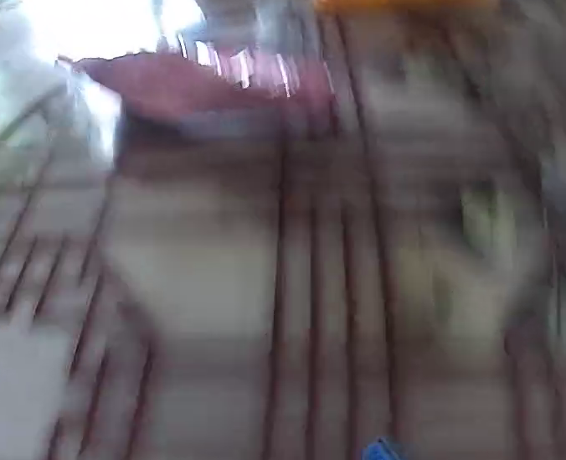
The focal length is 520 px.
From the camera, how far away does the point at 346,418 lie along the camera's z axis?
166 millimetres

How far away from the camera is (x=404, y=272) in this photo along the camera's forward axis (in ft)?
0.680

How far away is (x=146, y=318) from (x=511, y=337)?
0.145 m

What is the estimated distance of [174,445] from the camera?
16.1 cm

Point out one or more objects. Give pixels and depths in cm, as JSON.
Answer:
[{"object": "pink bag", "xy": [181, 81], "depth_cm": 23.7}]

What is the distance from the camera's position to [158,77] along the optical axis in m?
0.245

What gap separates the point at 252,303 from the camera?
7.90 inches

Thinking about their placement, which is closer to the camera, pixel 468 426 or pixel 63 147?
pixel 468 426

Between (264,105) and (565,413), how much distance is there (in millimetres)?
172

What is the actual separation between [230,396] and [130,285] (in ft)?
0.227

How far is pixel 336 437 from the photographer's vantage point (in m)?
0.161

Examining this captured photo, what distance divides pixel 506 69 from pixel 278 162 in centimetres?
18.8

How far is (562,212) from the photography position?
228 mm

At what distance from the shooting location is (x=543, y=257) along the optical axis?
210 mm

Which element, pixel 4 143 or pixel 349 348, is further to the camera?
pixel 4 143

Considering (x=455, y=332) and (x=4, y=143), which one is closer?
(x=455, y=332)

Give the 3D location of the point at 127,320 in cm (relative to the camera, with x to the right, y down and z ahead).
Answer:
(-6.2, 3.6, 19.8)

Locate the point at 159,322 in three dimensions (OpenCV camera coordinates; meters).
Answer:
(-0.048, 0.036, 0.196)
